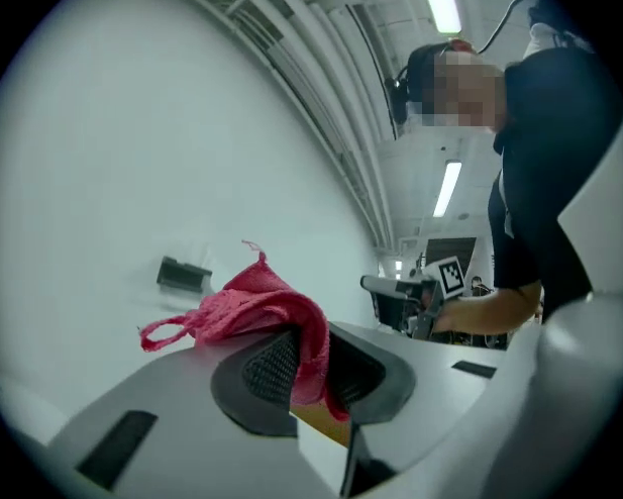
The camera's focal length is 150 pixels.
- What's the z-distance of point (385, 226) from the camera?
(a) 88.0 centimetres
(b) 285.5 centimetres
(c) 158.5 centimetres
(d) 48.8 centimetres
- (b)
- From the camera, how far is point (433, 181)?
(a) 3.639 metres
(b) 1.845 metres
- (b)
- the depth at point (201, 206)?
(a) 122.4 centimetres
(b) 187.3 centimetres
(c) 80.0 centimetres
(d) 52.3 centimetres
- (d)
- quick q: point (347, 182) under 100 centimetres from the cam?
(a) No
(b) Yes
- (a)
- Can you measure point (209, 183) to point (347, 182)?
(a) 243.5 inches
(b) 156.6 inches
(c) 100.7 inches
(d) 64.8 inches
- (d)
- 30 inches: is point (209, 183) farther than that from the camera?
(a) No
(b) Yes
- (a)
